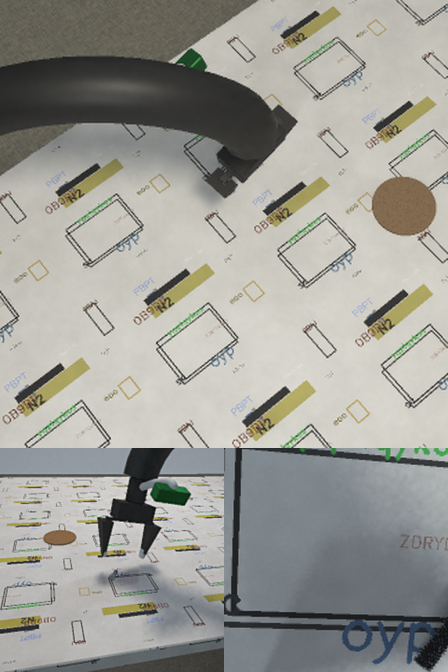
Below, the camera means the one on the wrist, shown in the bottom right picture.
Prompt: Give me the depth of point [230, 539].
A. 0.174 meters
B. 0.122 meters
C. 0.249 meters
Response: A

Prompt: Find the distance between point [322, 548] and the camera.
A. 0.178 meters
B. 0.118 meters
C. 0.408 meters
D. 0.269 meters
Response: A

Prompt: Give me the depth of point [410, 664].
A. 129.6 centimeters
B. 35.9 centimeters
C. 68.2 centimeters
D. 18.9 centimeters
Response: D

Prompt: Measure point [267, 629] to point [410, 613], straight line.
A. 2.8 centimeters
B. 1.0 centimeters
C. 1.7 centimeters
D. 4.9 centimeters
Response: D

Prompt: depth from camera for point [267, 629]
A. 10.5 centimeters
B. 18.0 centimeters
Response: B

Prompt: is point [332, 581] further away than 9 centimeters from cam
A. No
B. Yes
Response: B

